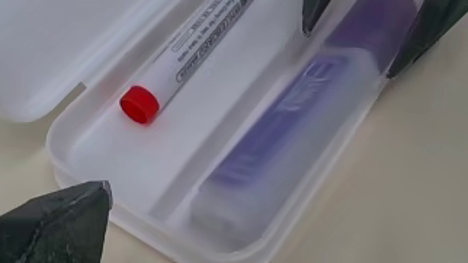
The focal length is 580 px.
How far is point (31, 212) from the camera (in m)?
0.080
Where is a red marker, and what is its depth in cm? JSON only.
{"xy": [189, 47], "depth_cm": 22.8}
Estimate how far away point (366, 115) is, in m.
0.229
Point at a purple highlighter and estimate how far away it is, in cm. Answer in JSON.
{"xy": [250, 185], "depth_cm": 18.7}
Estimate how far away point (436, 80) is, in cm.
23.8
